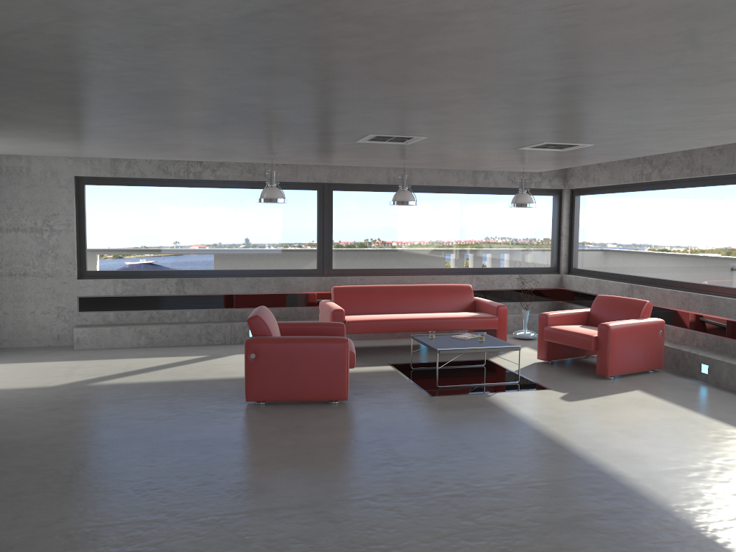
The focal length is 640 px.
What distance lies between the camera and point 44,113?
4915 millimetres

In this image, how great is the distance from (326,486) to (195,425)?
71.0 inches

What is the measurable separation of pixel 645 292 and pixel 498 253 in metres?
2.66

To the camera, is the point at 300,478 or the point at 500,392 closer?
the point at 300,478

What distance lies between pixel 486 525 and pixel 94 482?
268cm

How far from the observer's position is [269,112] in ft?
15.7

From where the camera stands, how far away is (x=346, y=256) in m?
10.4

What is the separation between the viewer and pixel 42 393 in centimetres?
671

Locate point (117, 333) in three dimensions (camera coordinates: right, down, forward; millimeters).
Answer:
(-3602, 822, 9166)

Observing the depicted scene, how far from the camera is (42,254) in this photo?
913 cm

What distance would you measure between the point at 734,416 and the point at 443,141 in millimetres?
3875

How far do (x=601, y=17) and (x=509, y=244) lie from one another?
872cm

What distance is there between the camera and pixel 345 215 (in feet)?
33.9

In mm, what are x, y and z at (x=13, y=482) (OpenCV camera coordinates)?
(-2462, 1434, 4424)

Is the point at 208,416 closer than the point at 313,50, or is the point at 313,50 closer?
the point at 313,50

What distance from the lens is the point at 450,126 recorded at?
539 centimetres

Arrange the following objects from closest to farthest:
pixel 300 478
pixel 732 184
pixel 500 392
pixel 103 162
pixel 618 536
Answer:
pixel 618 536 → pixel 300 478 → pixel 500 392 → pixel 732 184 → pixel 103 162

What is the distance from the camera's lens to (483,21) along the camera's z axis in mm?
2603

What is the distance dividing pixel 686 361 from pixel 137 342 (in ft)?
24.2

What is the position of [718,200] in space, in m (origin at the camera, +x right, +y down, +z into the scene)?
(4.42, -0.96, 8.04)

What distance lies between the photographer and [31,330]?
9.17 metres

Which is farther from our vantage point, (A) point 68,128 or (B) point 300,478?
(A) point 68,128

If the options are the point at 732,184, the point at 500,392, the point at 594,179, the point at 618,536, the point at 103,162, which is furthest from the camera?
the point at 594,179
